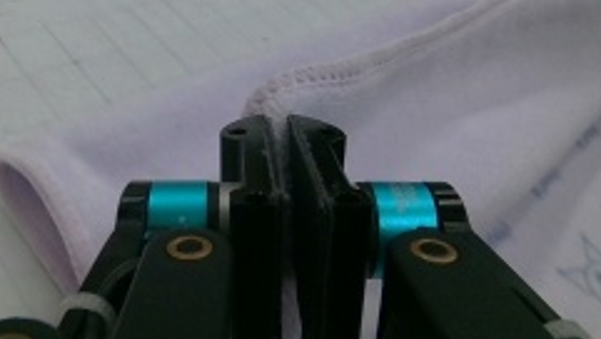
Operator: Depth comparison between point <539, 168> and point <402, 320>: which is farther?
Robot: point <539, 168>
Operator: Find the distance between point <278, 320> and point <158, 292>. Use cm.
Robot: 2.7
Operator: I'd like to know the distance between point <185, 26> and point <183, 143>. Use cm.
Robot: 7.4
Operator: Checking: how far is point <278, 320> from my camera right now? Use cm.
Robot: 8.3
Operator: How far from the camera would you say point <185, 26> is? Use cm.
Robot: 23.5
